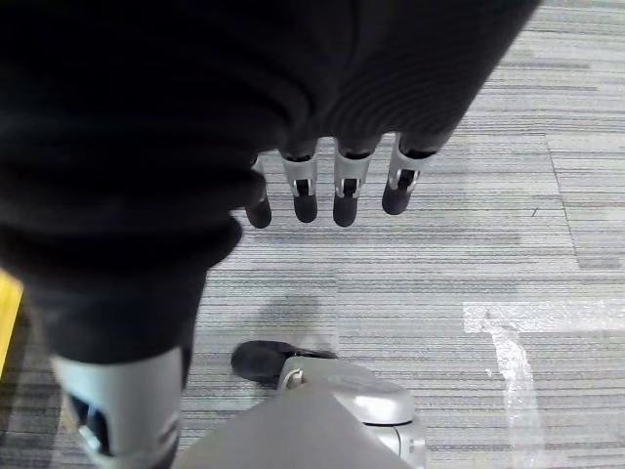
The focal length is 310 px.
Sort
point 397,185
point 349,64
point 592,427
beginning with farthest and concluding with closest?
point 592,427
point 397,185
point 349,64

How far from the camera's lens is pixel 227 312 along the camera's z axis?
540 millimetres

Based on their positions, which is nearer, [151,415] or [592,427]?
[151,415]

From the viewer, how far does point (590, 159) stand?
57.2 cm

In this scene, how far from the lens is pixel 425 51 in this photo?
2.64 inches

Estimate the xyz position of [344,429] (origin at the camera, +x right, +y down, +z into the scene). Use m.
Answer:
(0.025, 0.096, 0.166)

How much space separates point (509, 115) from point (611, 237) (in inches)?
11.35

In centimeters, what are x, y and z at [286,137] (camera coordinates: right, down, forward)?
(-0.3, -3.0, 8.1)

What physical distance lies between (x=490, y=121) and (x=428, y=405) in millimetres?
546

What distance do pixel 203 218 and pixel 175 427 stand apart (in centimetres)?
6.2

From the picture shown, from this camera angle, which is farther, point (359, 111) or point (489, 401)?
point (489, 401)

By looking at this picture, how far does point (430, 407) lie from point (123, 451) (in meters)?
0.54

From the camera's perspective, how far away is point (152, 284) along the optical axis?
0.184 ft

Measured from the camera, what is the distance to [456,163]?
0.59 meters

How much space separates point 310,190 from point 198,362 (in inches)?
17.54

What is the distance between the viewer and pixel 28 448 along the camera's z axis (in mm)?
492

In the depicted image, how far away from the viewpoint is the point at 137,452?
0.236 ft

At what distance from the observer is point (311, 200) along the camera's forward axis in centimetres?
19.5

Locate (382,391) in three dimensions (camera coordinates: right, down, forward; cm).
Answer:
(7.0, 11.7, 25.5)

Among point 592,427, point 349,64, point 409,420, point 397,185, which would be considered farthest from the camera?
point 592,427

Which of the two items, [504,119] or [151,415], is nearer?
[151,415]

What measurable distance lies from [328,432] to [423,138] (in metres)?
0.14

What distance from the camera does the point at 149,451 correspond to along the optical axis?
0.08m
